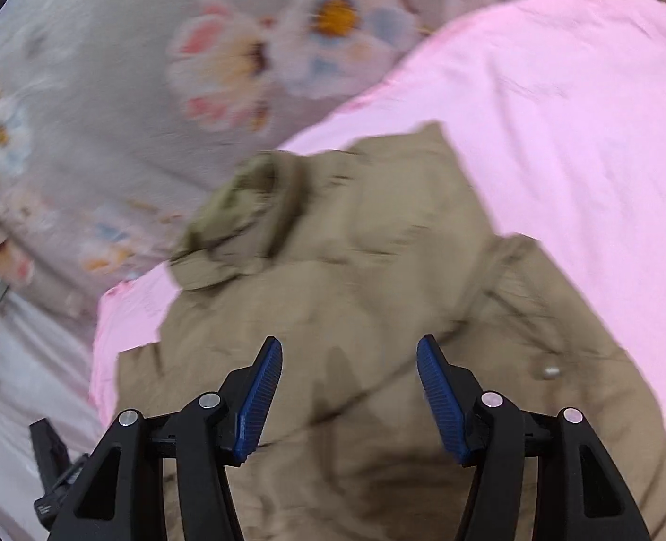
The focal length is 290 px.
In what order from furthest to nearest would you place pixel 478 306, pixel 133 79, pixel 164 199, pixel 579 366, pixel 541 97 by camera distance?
pixel 164 199, pixel 133 79, pixel 541 97, pixel 478 306, pixel 579 366

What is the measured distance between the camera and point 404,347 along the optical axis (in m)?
0.160

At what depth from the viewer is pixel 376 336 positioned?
0.178 metres

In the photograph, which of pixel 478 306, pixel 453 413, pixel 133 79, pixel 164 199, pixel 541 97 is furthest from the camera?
pixel 164 199

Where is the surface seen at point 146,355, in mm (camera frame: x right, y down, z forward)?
(-302, 136, 391)

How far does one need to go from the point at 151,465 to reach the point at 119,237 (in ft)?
2.075

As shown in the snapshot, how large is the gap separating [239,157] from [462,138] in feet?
1.186

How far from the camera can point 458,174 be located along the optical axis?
0.196m

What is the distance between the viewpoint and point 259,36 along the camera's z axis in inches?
11.69

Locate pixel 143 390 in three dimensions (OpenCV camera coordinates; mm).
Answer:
(-286, 178, 346)

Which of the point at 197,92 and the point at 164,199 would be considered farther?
the point at 164,199

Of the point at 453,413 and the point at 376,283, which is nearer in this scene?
the point at 453,413

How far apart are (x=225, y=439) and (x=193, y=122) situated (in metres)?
0.457

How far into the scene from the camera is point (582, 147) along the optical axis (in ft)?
0.493

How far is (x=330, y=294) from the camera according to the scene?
224mm

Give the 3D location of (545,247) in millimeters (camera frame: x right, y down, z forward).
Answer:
(131, -15, 147)

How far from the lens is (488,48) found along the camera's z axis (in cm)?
26.9

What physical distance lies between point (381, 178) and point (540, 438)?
0.732 ft

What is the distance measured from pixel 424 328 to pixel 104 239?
674 mm

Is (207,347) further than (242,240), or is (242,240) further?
(242,240)

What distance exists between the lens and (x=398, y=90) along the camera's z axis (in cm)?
34.7

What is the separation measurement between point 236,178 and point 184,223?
0.256 metres

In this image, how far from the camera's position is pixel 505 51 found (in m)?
0.248
